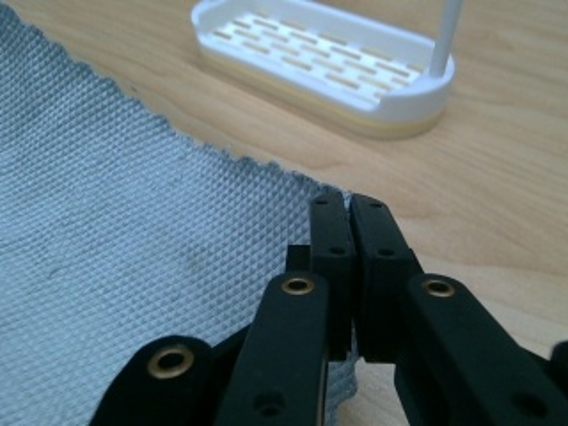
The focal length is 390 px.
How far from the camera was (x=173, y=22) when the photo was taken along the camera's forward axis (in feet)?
0.951

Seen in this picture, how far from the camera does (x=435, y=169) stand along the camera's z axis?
178 millimetres

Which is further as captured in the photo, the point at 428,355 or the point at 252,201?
the point at 252,201

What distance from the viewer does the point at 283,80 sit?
8.34 inches

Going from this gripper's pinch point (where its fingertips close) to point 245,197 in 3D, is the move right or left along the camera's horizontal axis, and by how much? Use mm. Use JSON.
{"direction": "left", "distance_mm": 31}

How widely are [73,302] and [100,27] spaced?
23.9 cm

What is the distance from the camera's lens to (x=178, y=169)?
17.1cm

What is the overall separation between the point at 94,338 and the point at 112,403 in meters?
0.072

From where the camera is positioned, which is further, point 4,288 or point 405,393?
point 4,288

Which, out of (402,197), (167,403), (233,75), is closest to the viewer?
(167,403)

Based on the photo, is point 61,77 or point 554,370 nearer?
point 554,370

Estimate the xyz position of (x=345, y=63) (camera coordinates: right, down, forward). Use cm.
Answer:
(3.6, -8.7, 22.0)

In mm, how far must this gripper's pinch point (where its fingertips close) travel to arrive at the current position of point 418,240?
58

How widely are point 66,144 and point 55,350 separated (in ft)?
0.334

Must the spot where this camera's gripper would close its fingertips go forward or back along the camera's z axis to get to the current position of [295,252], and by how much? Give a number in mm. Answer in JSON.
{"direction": "back", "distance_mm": 21}

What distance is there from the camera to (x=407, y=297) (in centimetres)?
6.7

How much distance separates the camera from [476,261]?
0.146 m

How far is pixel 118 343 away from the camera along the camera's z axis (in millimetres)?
116

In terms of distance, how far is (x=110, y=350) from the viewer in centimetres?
11.4

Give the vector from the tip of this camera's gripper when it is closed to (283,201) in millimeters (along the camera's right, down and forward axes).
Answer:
(-18, -10, 18)

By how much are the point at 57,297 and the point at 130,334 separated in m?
0.036

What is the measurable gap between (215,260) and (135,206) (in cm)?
5.4

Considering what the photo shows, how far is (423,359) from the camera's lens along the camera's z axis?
63mm

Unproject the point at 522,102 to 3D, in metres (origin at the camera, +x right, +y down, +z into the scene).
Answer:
(0.135, -0.063, 0.207)

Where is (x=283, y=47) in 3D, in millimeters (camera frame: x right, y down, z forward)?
(0, -101, 235)

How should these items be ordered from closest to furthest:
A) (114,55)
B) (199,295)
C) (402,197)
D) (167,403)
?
(167,403)
(199,295)
(402,197)
(114,55)

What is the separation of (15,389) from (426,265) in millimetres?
134
